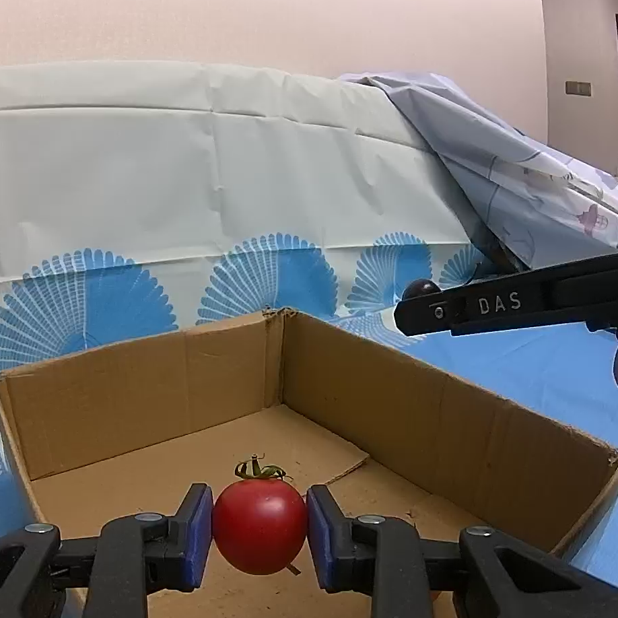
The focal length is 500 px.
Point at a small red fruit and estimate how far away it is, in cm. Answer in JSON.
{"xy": [259, 516], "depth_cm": 13.4}
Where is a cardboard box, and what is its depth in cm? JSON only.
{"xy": [109, 431], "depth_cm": 41.7}
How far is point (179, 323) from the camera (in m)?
0.681
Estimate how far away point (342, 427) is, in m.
0.453
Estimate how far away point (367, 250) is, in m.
0.868
